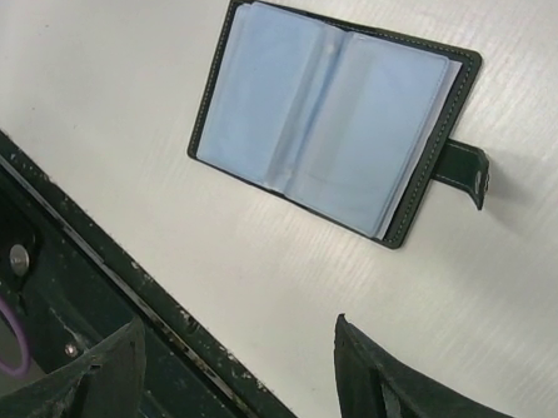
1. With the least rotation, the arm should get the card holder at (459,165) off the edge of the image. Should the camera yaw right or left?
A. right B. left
B.
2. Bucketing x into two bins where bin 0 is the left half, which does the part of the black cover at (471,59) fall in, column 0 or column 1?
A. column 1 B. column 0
A.
